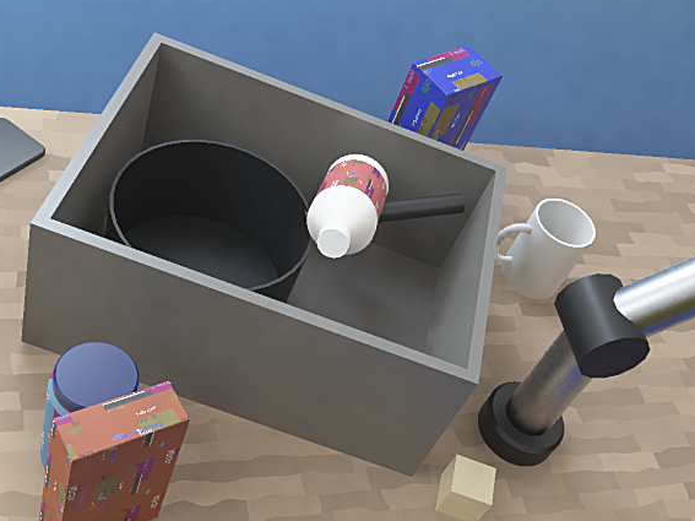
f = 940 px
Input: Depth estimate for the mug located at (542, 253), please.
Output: 109.8cm
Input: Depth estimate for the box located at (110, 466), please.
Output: 70.1cm
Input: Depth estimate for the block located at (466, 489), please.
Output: 89.4cm
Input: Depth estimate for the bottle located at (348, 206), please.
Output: 90.2cm
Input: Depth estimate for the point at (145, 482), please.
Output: 75.8cm
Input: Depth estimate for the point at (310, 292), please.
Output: 104.7cm
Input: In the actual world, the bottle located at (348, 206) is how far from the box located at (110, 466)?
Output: 33.6cm
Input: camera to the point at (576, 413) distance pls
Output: 105.1cm
